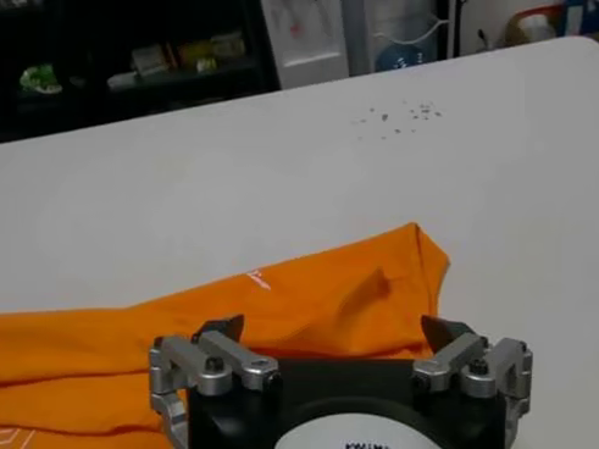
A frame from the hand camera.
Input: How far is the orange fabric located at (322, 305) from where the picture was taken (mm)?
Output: ~317 millimetres
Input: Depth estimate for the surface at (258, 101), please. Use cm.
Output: ~66 centimetres
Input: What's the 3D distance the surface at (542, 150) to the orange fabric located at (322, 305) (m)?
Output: ~0.30 metres
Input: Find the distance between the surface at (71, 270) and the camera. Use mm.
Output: ~441 millimetres
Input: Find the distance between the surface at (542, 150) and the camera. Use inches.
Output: ~17 inches
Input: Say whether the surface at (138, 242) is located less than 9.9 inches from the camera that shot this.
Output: No
